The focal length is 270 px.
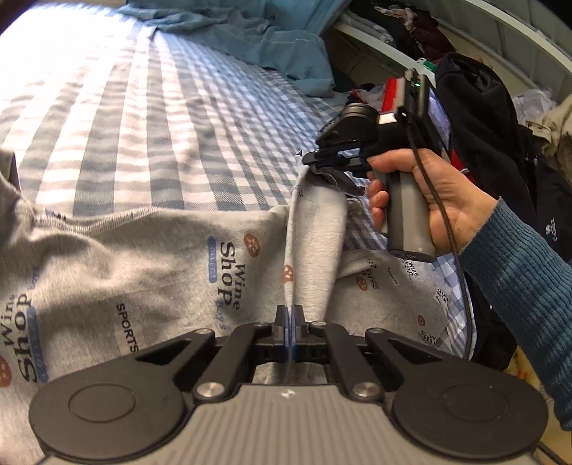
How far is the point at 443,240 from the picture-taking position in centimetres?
19.4

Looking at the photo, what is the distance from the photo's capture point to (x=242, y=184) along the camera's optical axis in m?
0.27

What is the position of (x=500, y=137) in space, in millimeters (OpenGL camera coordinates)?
(438, 231, -388)

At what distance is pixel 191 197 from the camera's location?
0.694ft

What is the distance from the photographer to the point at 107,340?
0.328 feet

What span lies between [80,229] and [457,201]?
0.27m

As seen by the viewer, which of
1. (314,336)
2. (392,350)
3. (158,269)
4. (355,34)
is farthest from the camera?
(355,34)

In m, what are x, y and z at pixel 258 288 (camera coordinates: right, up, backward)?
(-0.022, -0.028, -0.180)

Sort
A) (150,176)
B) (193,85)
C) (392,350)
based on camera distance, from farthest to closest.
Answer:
1. (193,85)
2. (150,176)
3. (392,350)

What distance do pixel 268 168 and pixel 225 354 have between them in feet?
0.93

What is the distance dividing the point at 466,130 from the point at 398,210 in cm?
35.2

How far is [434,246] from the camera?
200 millimetres

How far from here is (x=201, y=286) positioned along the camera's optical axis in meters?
0.15

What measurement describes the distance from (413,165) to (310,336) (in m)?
0.18

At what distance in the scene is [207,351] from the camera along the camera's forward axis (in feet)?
0.27

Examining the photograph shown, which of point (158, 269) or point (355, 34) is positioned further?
point (355, 34)

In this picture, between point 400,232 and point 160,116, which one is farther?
point 160,116

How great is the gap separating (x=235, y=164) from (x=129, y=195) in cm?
13.7

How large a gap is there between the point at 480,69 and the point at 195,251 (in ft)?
2.27

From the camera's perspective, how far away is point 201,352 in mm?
77

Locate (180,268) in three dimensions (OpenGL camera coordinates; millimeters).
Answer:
(-66, -12, -151)

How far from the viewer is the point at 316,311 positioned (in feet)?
0.60
